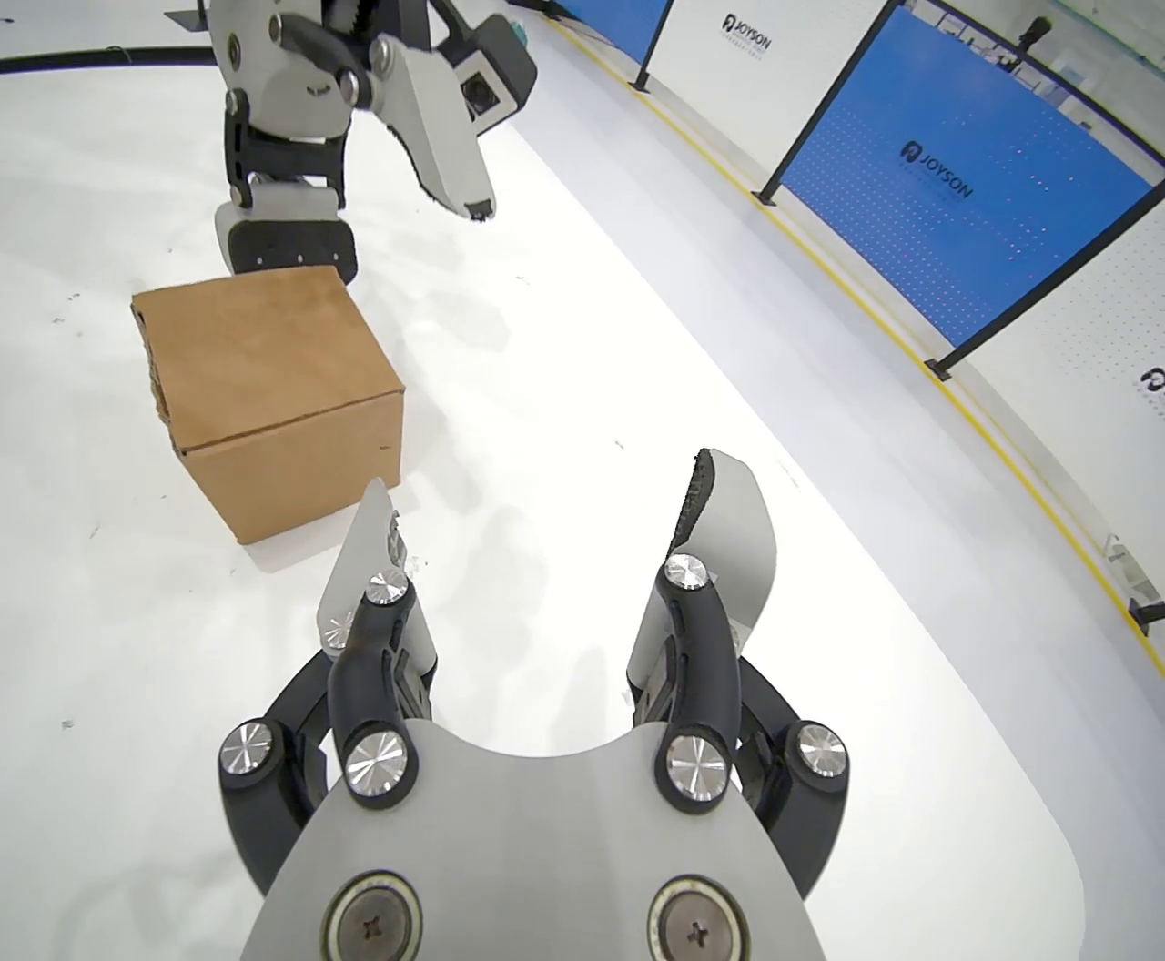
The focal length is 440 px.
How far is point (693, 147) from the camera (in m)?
2.537
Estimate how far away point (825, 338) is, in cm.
189.6
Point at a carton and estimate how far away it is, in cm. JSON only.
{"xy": [274, 383], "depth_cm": 16.3}
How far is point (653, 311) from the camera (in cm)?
40.6
